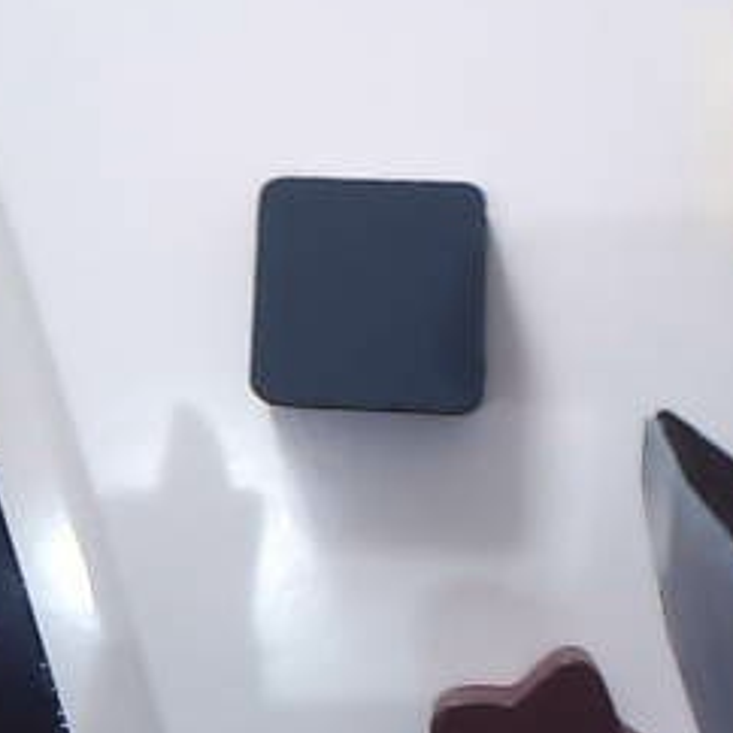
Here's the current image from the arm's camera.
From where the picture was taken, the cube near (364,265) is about 19 centimetres away.
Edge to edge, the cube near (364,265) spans 3 centimetres.
